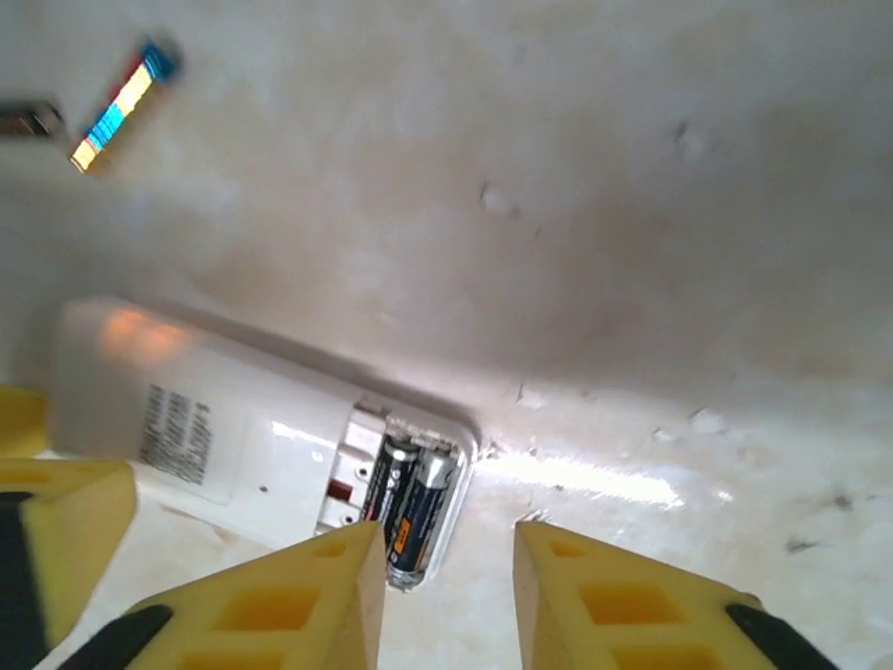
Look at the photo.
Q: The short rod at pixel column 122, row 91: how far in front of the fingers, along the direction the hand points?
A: Approx. 9.6 centimetres.
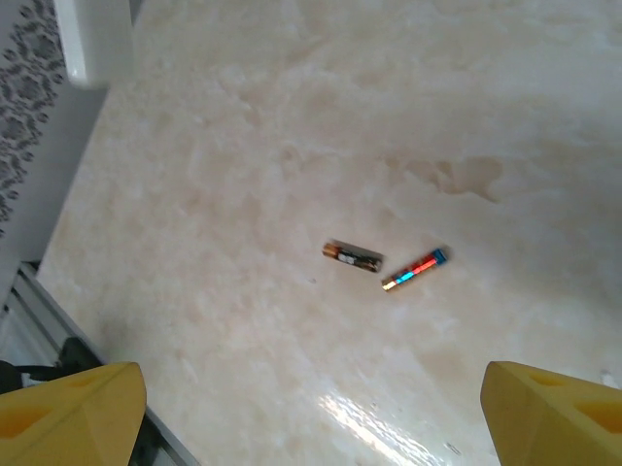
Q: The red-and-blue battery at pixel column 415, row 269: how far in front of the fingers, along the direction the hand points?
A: Approx. 13.3 centimetres.
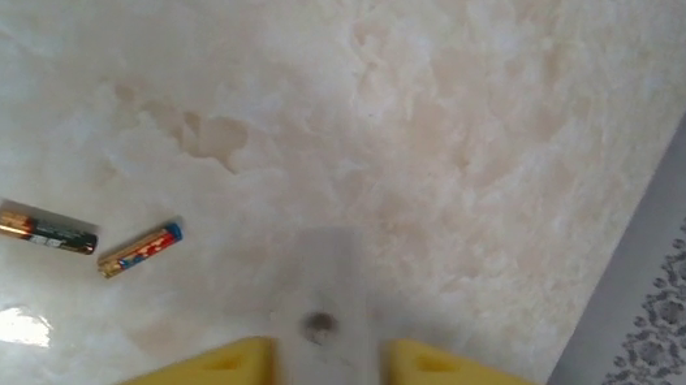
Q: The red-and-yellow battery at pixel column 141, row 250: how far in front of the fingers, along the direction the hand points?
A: Approx. 14.2 centimetres.
